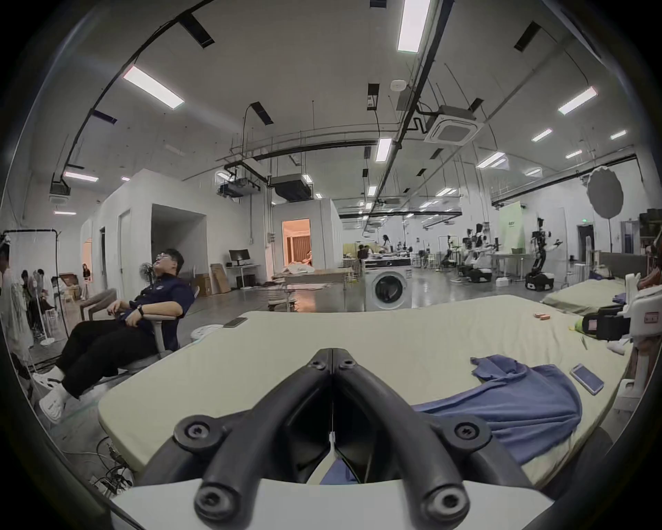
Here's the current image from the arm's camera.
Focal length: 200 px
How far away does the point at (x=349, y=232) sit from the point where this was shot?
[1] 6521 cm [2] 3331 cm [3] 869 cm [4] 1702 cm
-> [3] 869 cm
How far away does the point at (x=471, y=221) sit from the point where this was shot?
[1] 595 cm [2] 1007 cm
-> [1] 595 cm
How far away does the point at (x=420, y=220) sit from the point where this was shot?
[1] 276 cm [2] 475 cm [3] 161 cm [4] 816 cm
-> [4] 816 cm
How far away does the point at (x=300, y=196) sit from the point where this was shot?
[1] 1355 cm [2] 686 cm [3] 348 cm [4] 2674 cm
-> [2] 686 cm
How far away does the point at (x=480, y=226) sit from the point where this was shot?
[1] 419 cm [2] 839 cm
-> [1] 419 cm
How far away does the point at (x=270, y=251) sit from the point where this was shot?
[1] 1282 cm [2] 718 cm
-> [2] 718 cm
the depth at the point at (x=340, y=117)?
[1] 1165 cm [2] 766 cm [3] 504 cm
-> [3] 504 cm
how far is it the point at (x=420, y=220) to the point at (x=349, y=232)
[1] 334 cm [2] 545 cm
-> [1] 334 cm
